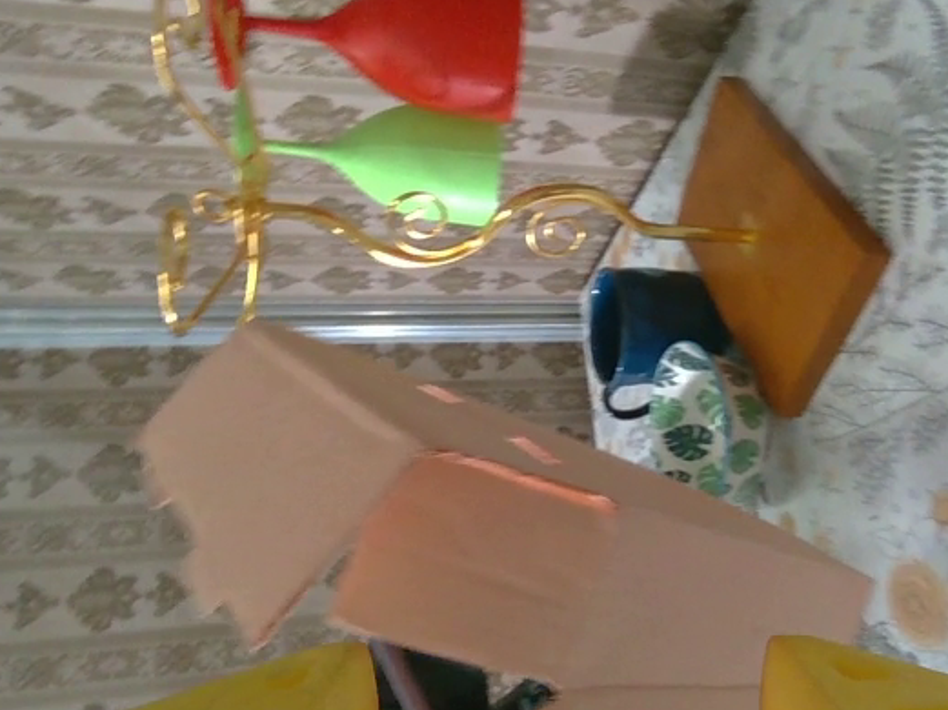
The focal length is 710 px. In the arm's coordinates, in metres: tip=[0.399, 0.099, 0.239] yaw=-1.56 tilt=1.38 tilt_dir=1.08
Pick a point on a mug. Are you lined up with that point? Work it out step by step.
Mug: at (628, 321)
Spot straight below the gripper: right of the image
Gap right in the image: about -0.374 m
Gap up in the image: about 0.112 m
Image right, in the arm's axes = (cos(yaw), sin(yaw)) = (cos(-1.56), sin(-1.56)) = (0.011, -1.000)
Image up, in the arm's axes = (-sin(yaw), cos(yaw)) = (1.000, 0.011)
Move = gap right * image right + gap up * image up = -0.374 * (0.011, -1.000) + 0.112 * (1.000, 0.011) = (0.108, 0.375) m
Goal = tip + move = (0.399, 0.099) + (0.108, 0.375) = (0.507, 0.474) m
Length of the move = sqrt(0.108^2 + 0.375^2) = 0.390 m
Lined up (within 0.02 m)? 0.390 >= 0.02, so no
